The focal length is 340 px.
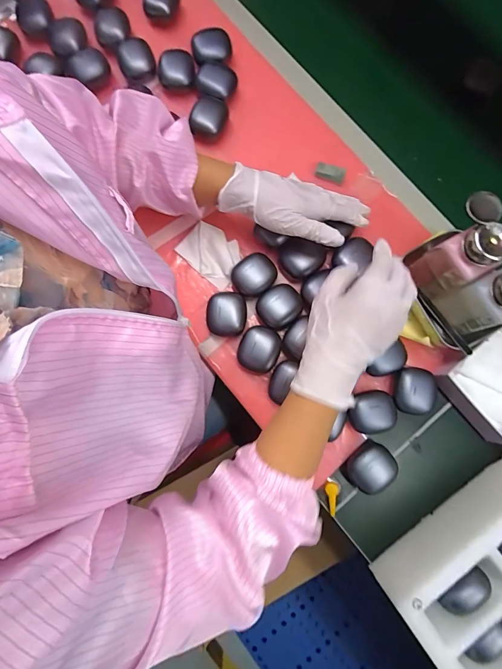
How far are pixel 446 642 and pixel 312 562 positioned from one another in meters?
0.295

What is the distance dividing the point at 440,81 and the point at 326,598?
135.9cm

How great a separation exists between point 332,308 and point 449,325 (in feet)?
0.643

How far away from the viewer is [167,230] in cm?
46.3

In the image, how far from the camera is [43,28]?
48.5 centimetres

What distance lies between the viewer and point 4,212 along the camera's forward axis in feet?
0.657

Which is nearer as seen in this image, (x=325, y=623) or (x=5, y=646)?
(x=5, y=646)

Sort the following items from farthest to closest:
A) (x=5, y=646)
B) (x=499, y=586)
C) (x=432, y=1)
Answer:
(x=432, y=1)
(x=499, y=586)
(x=5, y=646)

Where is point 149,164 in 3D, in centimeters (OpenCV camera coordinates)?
(-10.9, -18.2, 35.9)

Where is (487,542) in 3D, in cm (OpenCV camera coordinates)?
(24.3, 21.4, 34.4)

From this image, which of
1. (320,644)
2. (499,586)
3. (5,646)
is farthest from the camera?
(320,644)

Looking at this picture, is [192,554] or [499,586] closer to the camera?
[192,554]

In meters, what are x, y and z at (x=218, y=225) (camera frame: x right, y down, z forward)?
(-0.045, -0.149, 0.461)

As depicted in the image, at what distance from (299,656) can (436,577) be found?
3.360 ft

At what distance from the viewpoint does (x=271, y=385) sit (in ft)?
1.373

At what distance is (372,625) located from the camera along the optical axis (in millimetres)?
1043

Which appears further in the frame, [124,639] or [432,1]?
[432,1]

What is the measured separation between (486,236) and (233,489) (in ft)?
1.121

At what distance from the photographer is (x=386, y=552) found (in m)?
0.402

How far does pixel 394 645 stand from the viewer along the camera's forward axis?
1.027 meters

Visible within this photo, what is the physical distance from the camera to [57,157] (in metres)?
0.194

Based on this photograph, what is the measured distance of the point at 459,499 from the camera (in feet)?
1.342

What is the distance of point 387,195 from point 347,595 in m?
1.194
